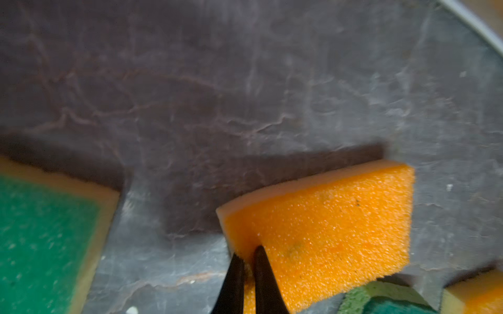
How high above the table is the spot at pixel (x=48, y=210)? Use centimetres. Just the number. 1.9
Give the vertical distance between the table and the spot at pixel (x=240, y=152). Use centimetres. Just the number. 0.0
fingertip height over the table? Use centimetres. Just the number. 1.9
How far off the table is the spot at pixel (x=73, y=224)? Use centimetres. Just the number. 1.9
